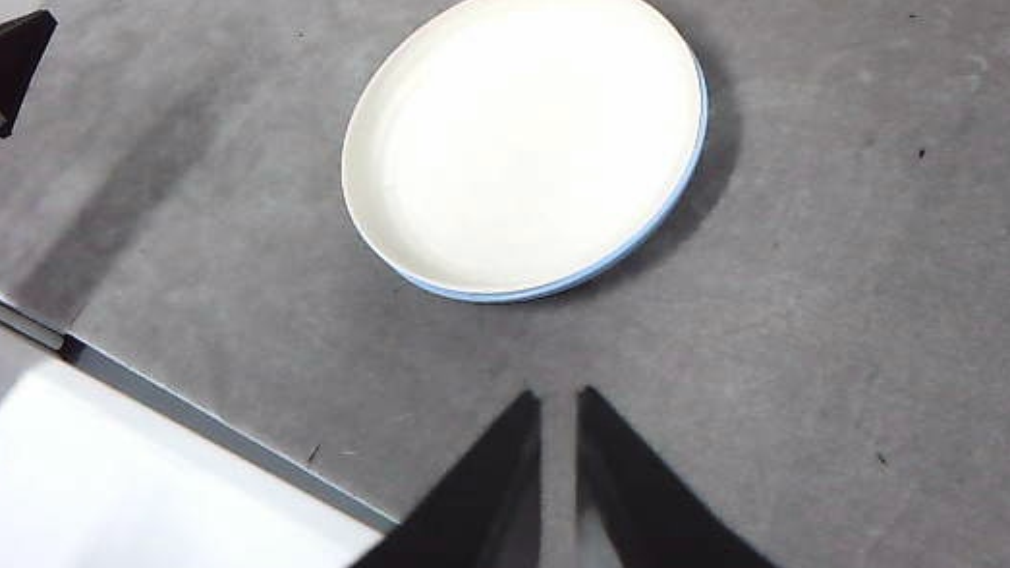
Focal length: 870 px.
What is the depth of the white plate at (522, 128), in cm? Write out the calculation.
Actual size ≈ 19.9 cm
Opposite edges: (377, 254), (672, 24)
Size in pixels = √((672 − 377)² + (254 − 24)²) = 374 px
Depth = focal length × actual size / size in pixels = 870 × 19.9 / 374 = 46.3 cm
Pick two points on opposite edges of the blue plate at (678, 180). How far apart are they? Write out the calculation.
Actual size ≈ 19.9 cm
Opposite edges: (374, 252), (674, 27)
Size in pixels = √((674 − 374)² + (252 − 27)²) = 375 px
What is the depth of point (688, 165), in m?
0.42
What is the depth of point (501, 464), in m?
0.10
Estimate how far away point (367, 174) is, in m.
0.50
